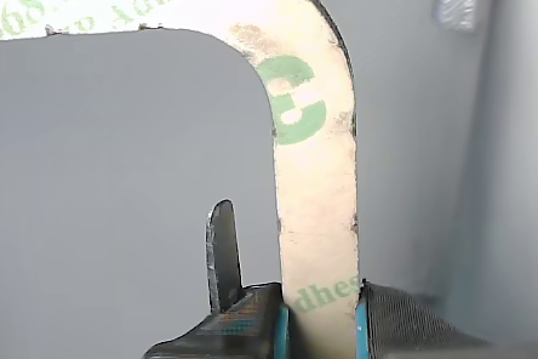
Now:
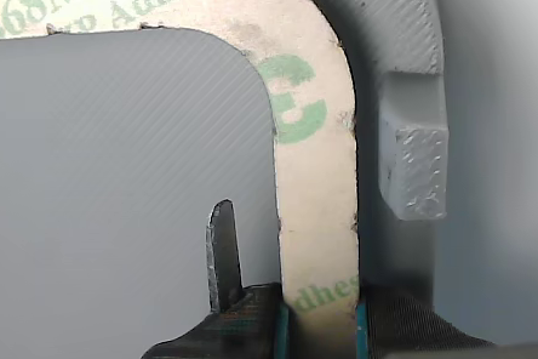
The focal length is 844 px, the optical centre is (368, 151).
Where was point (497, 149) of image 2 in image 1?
out of view
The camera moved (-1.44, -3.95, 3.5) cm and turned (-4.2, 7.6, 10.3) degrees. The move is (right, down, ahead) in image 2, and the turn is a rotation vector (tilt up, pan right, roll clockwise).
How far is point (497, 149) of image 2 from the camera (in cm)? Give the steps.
Match in image 1: out of view, so can't triangulate
Depth ≈ 17.5 cm
